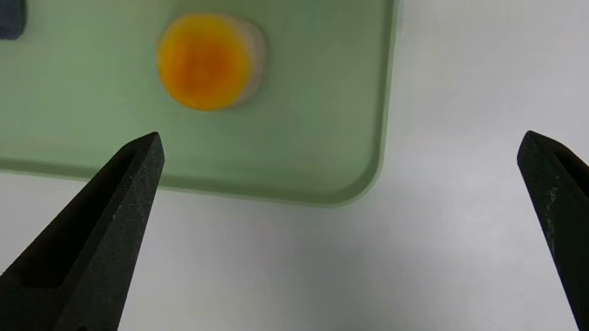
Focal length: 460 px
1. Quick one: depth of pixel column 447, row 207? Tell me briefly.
It's 28.8 centimeters away.
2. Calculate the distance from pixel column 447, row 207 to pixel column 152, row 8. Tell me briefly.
I get 22.4 centimeters.
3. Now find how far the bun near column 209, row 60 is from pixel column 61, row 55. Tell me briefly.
It comes to 12.7 centimeters.
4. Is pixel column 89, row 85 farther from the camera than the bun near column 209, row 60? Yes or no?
Yes
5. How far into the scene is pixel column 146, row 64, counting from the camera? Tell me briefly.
30.2 centimeters from the camera.
